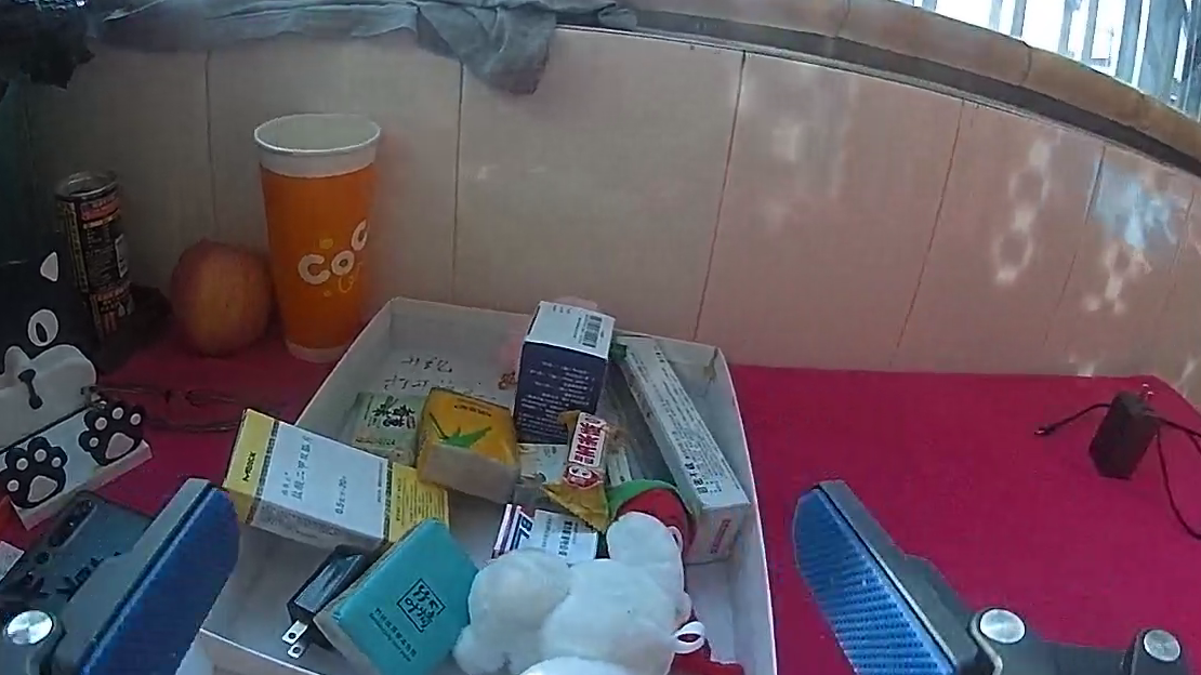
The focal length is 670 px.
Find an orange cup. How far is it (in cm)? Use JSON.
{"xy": [316, 159], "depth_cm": 39.4}
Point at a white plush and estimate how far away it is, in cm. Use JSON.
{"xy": [586, 637], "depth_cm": 23.2}
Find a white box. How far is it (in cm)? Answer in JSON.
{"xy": [418, 344], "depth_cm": 50.3}
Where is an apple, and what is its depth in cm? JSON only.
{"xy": [220, 286], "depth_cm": 44.4}
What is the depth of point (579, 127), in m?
0.463
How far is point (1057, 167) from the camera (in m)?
0.449
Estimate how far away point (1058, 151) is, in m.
0.443
